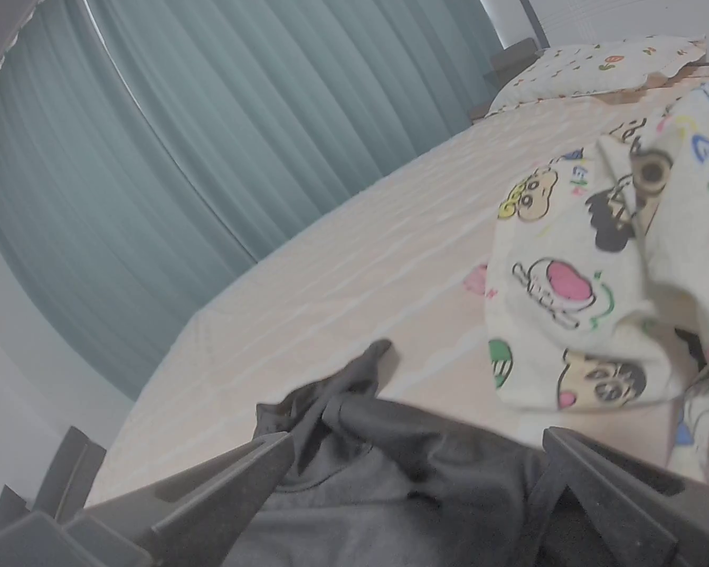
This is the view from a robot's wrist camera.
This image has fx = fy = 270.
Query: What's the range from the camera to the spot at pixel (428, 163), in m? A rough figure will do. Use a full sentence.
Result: The spot at pixel (428, 163) appears at a camera distance of 0.75 m.
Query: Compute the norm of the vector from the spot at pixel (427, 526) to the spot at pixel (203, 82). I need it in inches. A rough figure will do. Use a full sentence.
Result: The direct distance between the spot at pixel (427, 526) and the spot at pixel (203, 82) works out to 63 in.
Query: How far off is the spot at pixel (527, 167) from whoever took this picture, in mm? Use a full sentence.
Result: The estimated depth of the spot at pixel (527, 167) from the camera is 341 mm.
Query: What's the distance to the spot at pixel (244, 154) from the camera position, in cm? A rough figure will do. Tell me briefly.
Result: The spot at pixel (244, 154) sits 122 cm from the camera.
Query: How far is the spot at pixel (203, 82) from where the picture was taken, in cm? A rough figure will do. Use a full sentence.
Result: The estimated depth of the spot at pixel (203, 82) from the camera is 105 cm.
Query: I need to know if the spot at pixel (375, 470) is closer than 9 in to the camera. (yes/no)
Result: Yes.
